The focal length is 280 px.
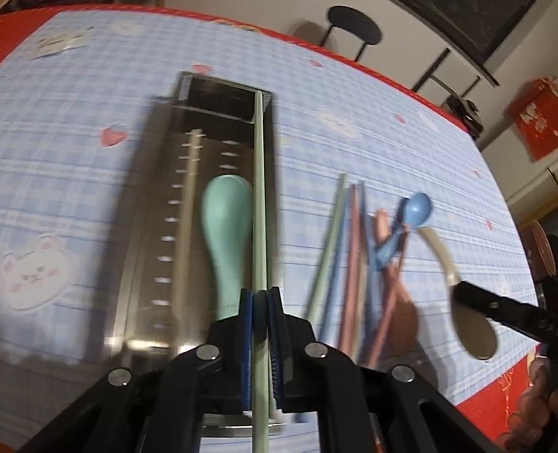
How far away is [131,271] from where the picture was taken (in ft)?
0.509

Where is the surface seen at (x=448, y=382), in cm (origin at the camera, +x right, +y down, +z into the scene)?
(19.0, 16.9, 23.2)

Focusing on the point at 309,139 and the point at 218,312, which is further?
the point at 309,139

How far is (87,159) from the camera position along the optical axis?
19.2 centimetres

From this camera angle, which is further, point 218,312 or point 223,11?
point 223,11

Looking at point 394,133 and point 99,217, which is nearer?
point 99,217

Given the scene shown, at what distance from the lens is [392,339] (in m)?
0.222

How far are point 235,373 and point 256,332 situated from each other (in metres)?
0.033

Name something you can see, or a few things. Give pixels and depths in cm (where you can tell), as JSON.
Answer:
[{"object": "steel utensil tray", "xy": [162, 228], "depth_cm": 19.4}, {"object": "pink spoon", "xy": [399, 306], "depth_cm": 23.0}, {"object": "blue spoon", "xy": [409, 219], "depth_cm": 29.6}, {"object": "mint green spoon", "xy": [225, 233], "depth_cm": 20.0}, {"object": "pale green chopstick", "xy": [259, 191]}, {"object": "black stool", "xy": [353, 28], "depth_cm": 89.6}]

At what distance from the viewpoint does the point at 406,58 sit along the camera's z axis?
118.8cm

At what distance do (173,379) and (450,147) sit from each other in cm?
65.1

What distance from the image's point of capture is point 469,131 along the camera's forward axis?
1.139 metres

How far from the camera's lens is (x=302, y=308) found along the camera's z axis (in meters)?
0.210

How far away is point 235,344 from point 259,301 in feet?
0.110

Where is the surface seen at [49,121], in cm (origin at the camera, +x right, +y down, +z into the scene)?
(-22.1, -10.5, 19.0)

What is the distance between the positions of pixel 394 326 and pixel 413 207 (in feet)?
0.507

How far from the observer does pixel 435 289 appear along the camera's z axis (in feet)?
0.930

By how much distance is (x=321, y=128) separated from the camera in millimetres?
335
